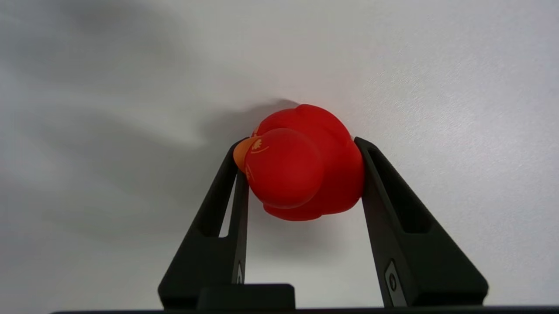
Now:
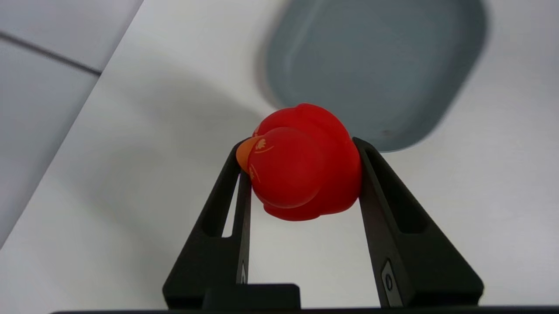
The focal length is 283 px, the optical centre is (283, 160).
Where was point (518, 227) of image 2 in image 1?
[388, 78]
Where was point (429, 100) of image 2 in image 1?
out of view
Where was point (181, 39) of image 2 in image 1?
out of view
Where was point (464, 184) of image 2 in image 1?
[301, 23]
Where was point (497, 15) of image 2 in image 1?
out of view
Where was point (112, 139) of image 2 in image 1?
out of view
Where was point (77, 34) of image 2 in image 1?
out of view
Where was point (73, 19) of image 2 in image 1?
out of view
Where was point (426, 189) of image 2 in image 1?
[244, 45]
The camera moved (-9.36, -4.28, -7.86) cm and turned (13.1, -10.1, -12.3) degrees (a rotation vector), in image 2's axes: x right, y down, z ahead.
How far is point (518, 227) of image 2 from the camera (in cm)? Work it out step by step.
Match in image 1: (388, 78)
Lens distortion: small
Without the rotation = (388, 78) rotated by (-13.1, 10.1, 12.3) degrees = (454, 171)
Disparity in x = 454 - 518 = -64 px
Pixels from centre = 454 - 283 = 171 px
Depth = (focal length * move right - pixels from centre * move ahead) / disparity = (283 * (-9.36) - 171 * (-7.86)) / (-64) = (-2648.88 - (-1344.06)) / (-64) = -1304.82 / (-64) = 20.4 cm
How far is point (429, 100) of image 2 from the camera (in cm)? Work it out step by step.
Match in image 1: out of view, so can't triangulate
Depth by eye: about 20.4 cm
